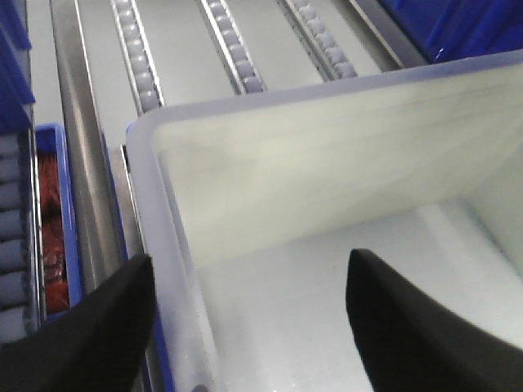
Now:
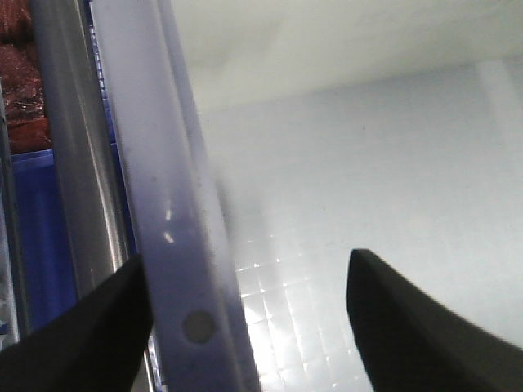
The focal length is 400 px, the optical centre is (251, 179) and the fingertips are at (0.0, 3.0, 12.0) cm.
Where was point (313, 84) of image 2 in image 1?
[284, 237]
